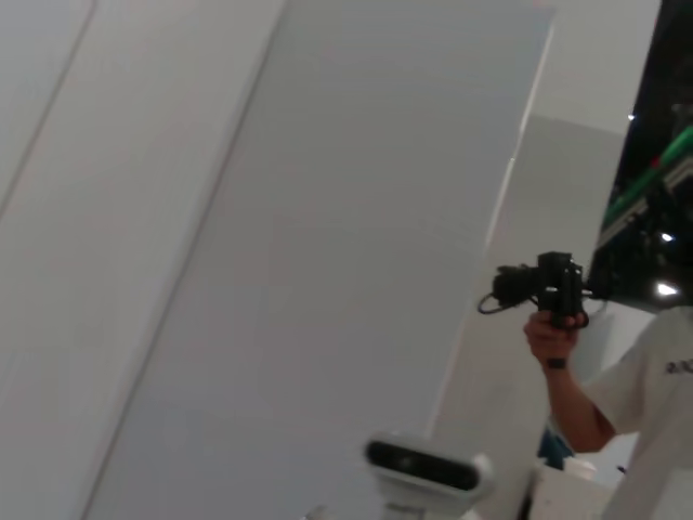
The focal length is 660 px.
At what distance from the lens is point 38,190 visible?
0.572 m

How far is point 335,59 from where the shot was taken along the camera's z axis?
94.6 cm

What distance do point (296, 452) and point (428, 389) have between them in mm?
181

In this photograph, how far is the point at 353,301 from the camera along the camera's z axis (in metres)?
0.855

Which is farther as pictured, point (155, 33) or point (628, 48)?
point (628, 48)

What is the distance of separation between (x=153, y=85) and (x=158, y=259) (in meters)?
0.224

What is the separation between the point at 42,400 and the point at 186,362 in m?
0.216

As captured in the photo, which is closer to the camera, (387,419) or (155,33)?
(155,33)

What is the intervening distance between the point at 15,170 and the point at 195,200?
1.157ft

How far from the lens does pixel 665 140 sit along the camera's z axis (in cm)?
463.2

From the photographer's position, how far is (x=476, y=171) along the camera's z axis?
880 mm

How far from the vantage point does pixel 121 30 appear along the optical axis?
62.6 cm

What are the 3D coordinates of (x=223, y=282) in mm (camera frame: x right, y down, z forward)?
(-155, 26, 881)

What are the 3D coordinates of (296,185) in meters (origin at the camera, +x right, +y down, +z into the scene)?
(-0.060, -0.105, 0.903)

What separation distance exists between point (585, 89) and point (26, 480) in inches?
69.93

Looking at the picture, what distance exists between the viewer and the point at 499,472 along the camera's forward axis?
1726 millimetres

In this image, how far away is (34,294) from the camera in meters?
0.607

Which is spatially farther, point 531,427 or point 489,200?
point 531,427

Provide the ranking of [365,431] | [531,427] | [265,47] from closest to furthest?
[365,431] < [265,47] < [531,427]

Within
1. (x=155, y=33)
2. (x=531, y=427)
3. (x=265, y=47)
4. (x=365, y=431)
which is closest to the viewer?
(x=155, y=33)

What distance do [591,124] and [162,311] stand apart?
1480 millimetres

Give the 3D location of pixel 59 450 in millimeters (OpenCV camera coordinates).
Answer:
(-306, 205, 726)

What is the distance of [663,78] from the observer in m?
4.142
